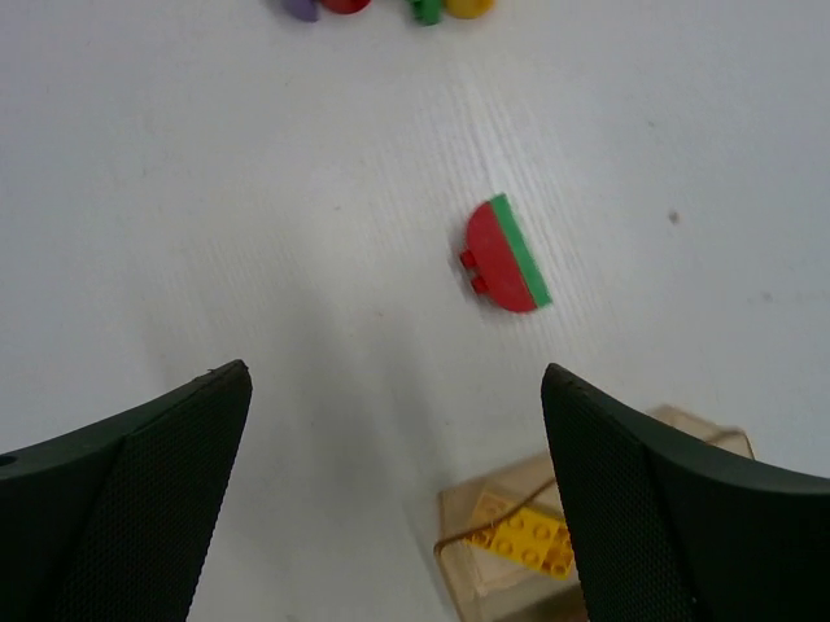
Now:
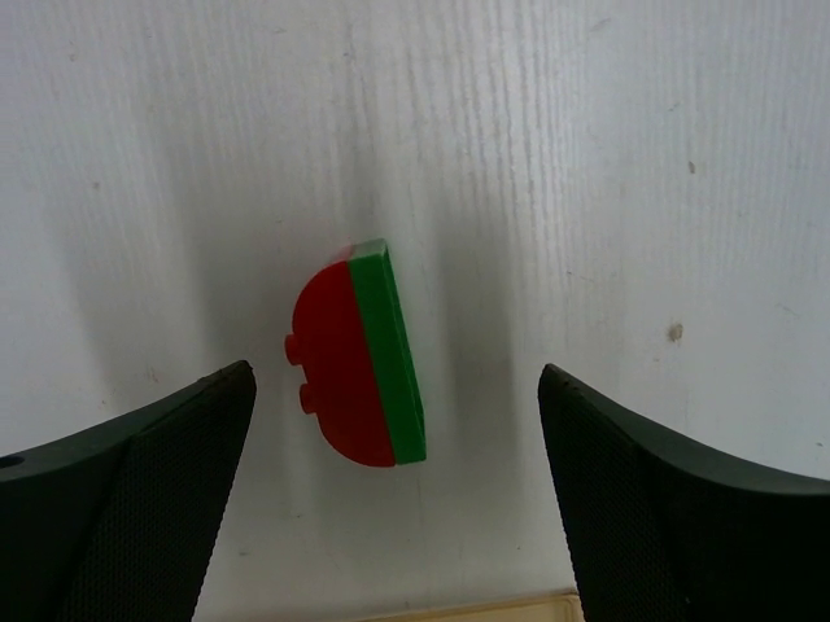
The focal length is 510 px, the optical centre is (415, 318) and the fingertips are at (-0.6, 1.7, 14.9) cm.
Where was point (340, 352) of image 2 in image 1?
[494, 252]
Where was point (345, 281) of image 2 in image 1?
[491, 212]
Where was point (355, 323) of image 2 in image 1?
[499, 233]
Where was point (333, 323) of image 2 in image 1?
[488, 237]
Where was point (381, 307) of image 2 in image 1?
[512, 220]
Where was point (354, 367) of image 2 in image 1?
[503, 258]
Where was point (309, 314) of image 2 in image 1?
[474, 236]
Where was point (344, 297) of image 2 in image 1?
[491, 220]
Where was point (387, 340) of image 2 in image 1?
[517, 238]
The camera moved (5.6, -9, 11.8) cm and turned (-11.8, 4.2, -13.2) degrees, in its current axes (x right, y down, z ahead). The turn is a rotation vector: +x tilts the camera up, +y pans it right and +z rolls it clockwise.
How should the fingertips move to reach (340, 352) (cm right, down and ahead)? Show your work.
In image 1: (494, 252)
Lens distortion: small
Without the rotation = (494, 252) rotated by (11.8, -4.2, 13.2) degrees = (485, 159)
Shift in y = 159 - 352 = -193 px
Pixels from centre = 159 - 318 = -159 px
Depth = (focal length × move down - pixels from centre × move ahead) / shift = (510 × (-9) - (-159) × 11.8) / (-193) = (-4590 - (-1876.2)) / (-193) = -2713.8 / (-193) = 14.1 cm
Right of the camera = (x - centre x) × depth / focal length = (340 - 415) × 14.1 / 510 = -2.1 cm
Down from the camera = (y - centre y) × depth / focal length = (352 - 318) × 14.1 / 510 = 0.9 cm
From the fingertips = (right, down, depth) - fingertips = (-2.1, 0.9, 14.1) - (-0.6, 1.7, 14.9) = (-1.5, -0.8, -0.8) cm
Would closing now pinch that exact spot? maybe
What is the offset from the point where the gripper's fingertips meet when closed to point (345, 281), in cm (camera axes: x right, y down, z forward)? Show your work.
In image 1: (491, 212)
Lens distortion: small
Without the rotation = (491, 212) rotated by (11.8, -4.2, 13.2) degrees = (493, 116)
Shift in y = 116 - 281 = -165 px
Pixels from centre = 116 - 318 = -202 px
Depth = (focal length × move down - pixels from centre × move ahead) / shift = (510 × (-9) - (-202) × 11.8) / (-165) = (-4590 - (-2383.6)) / (-165) = -2206.4 / (-165) = 13.4 cm
Right of the camera = (x - centre x) × depth / focal length = (345 - 415) × 13.4 / 510 = -1.8 cm
Down from the camera = (y - centre y) × depth / focal length = (281 - 318) × 13.4 / 510 = -1.0 cm
From the fingertips = (right, down, depth) - fingertips = (-1.8, -1.0, 13.4) - (-0.6, 1.7, 14.9) = (-1.2, -2.7, -1.5) cm
Would closing now pinch that exact spot? no
